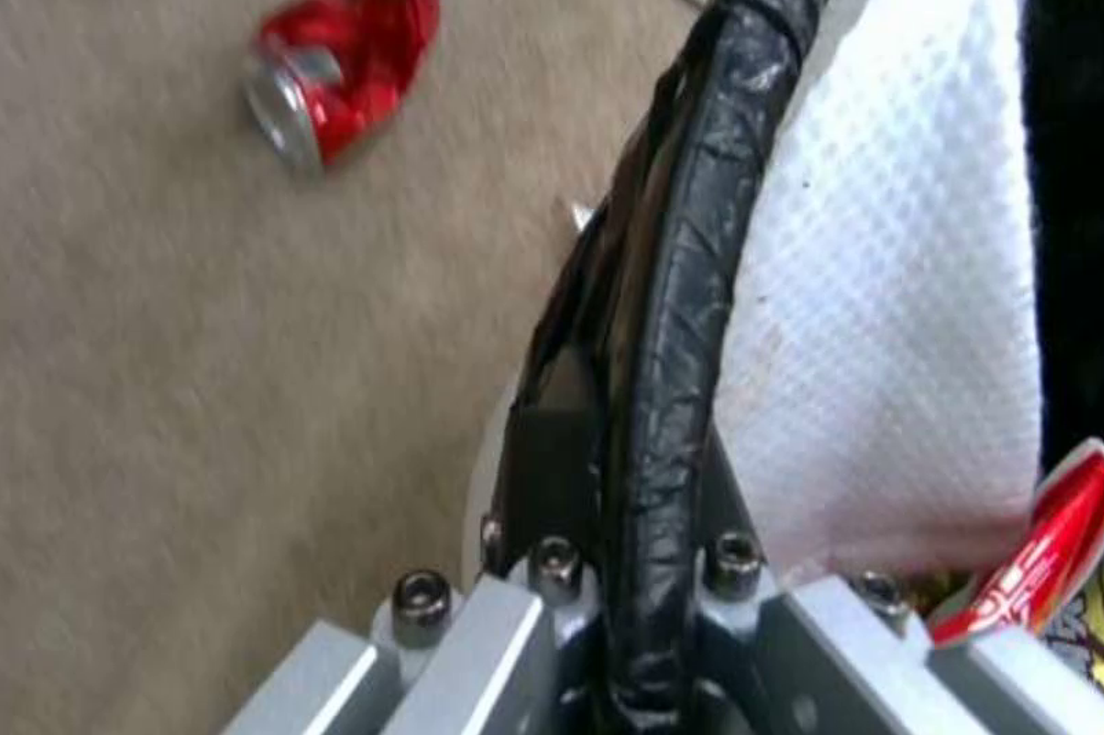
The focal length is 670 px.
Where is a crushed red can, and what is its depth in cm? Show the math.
Pixel: (333, 61)
Edge pixels: (255, 115), (439, 5)
Size in the image = sqrt((439 - 255)^2 + (115 - 5)^2) = 214 px
Real size: about 12.7 cm
Depth = focal length * real size / size in the image = 670 * 12.7 / 214 = 39.8 cm
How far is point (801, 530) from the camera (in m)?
0.147
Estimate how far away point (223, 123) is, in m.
0.375
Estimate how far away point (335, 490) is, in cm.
35.9
